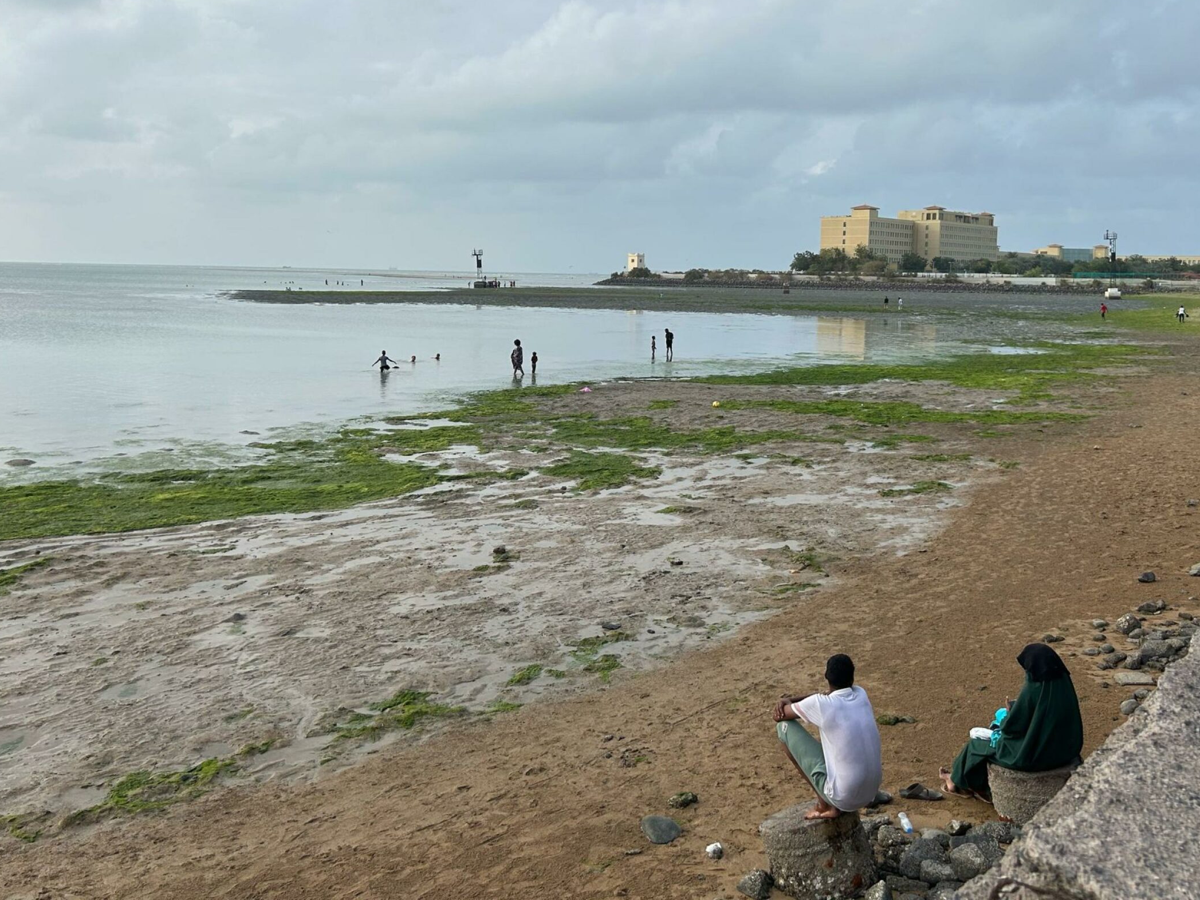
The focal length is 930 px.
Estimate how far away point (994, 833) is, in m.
5.973
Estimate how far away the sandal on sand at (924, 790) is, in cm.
679.3
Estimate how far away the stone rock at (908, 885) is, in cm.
566.0
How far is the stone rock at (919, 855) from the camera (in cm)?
582.4
